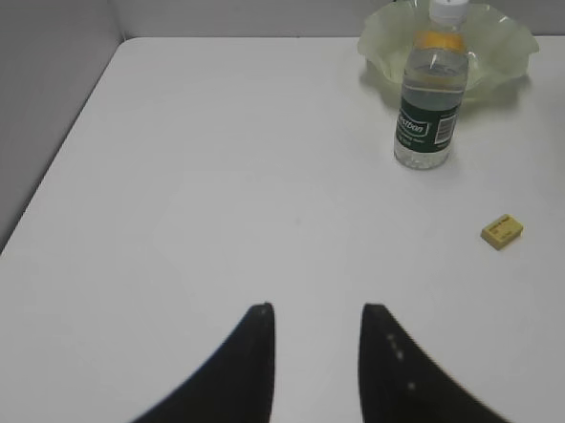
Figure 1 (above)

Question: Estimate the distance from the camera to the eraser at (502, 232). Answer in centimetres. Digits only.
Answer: 42.9

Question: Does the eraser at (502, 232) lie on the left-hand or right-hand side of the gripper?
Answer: right

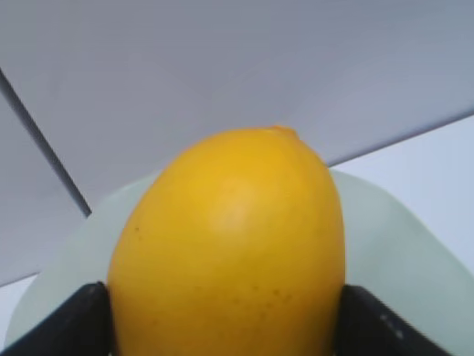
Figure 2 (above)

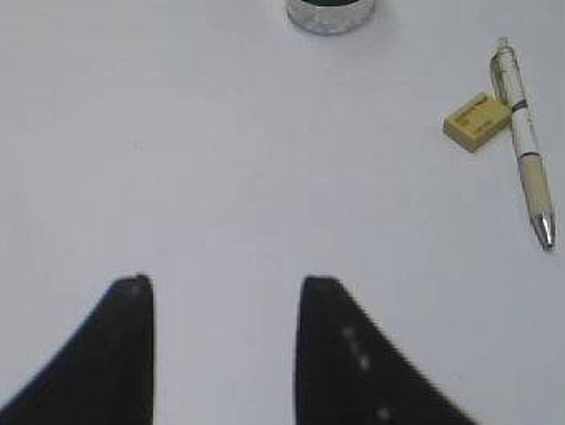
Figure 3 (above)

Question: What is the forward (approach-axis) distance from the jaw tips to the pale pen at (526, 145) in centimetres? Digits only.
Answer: 30.0

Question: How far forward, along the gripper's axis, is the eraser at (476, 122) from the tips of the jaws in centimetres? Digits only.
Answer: 30.7

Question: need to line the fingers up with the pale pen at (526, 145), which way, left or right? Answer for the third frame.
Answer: right

